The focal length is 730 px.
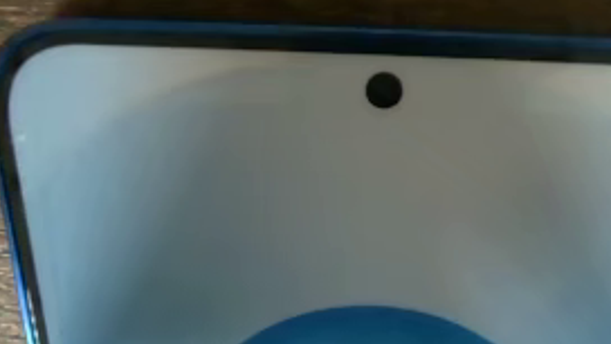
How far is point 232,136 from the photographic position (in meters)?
0.070

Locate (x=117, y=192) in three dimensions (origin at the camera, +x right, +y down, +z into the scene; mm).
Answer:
(-18, 2, 73)

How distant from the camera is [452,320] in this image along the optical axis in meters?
0.074

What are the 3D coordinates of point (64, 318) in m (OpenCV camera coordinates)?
(-0.025, 0.016, 0.079)

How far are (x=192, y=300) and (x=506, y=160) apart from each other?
3.5 cm

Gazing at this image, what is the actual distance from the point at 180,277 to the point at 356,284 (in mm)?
18

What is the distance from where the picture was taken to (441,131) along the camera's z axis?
0.067 meters

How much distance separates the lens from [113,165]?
0.073 meters

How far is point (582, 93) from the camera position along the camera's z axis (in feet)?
0.211

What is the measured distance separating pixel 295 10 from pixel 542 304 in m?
0.039

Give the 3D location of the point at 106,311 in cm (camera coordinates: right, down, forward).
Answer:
(-2.1, 1.5, 7.8)

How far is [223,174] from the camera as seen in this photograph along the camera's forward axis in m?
0.071

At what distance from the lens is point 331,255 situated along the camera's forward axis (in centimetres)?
7.3

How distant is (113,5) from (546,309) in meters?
0.054

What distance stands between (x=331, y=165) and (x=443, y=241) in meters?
0.013

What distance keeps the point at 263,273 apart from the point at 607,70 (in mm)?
38

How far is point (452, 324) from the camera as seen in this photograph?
0.242ft

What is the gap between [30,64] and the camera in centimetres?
7.1
